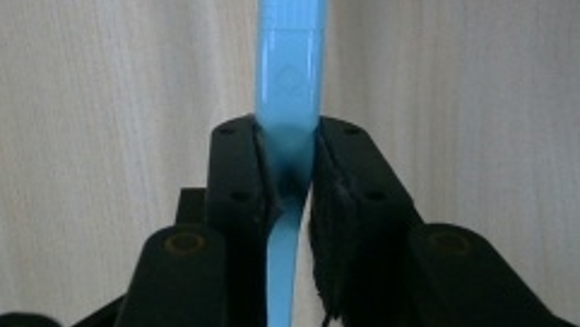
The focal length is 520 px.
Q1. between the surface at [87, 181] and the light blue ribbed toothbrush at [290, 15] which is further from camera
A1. It would be the surface at [87, 181].

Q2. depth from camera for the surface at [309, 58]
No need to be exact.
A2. It's 80 mm away.

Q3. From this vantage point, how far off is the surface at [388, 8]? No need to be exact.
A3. Maybe 154 mm.

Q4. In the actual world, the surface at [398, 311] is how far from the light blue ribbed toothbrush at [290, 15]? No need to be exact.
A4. Roughly 45 mm.

